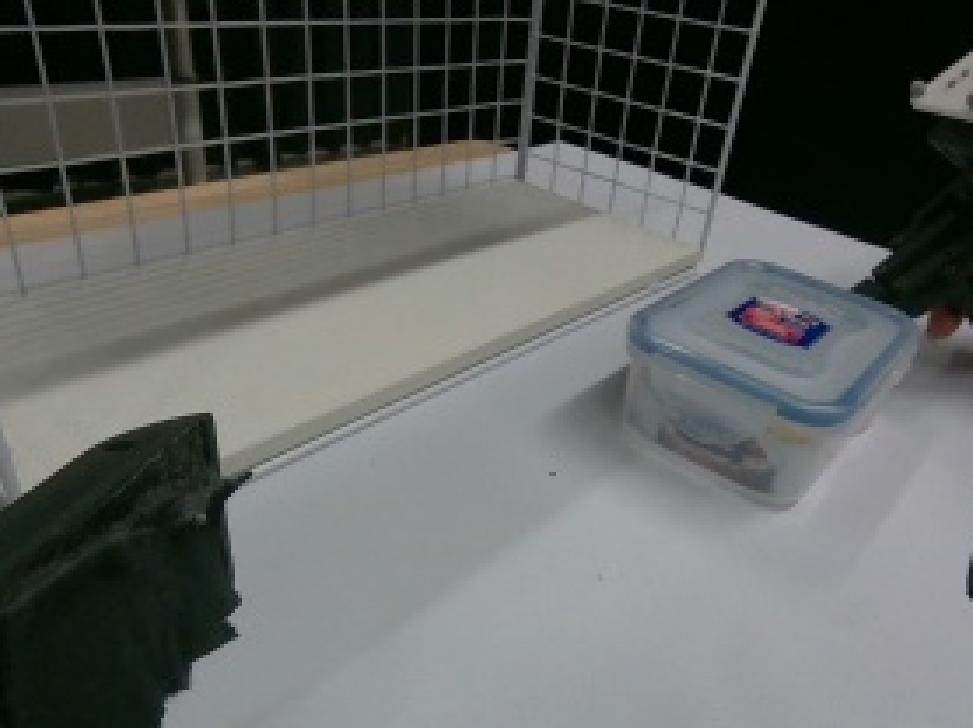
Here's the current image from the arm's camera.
The width of the box is 0.094 meters.
